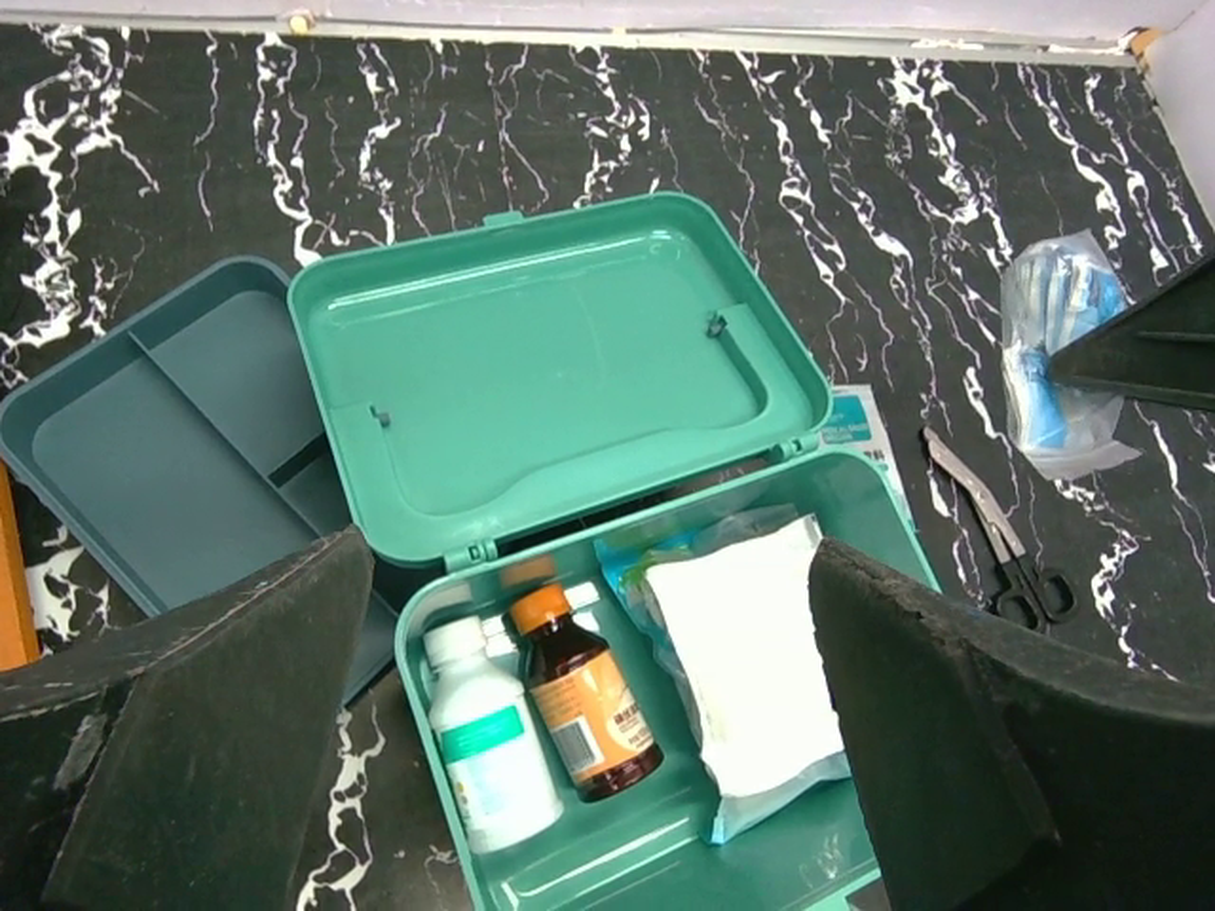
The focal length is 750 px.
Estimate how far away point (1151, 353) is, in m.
0.287
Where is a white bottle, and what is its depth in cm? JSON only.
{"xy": [485, 731], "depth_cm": 32.6}
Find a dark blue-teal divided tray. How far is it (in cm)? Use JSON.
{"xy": [152, 437], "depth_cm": 37.5}
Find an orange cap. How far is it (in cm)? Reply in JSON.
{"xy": [540, 608], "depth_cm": 35.9}
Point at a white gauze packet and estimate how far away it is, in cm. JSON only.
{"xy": [750, 665], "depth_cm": 35.1}
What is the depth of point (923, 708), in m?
0.097
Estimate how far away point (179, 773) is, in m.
0.083
